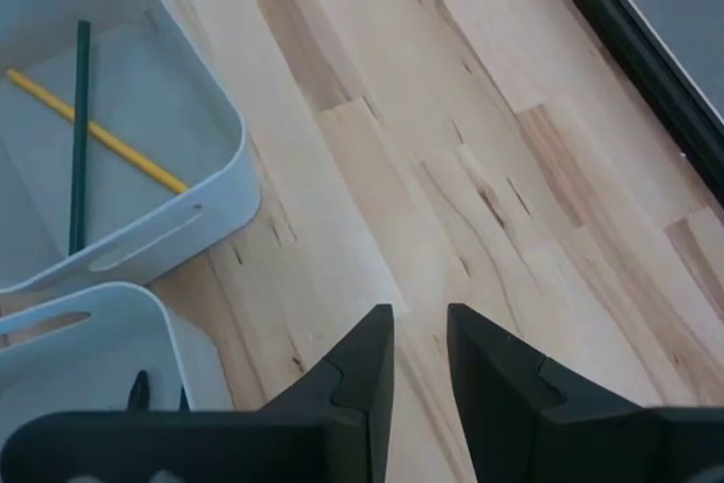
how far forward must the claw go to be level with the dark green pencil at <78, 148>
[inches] 7.4 inches.
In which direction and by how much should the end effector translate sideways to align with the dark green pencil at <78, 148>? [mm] Left by 207 millimeters.
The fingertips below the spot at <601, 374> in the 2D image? No.
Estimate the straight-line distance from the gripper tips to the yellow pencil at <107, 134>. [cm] 27.3 centimeters.
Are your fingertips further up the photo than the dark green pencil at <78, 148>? No.
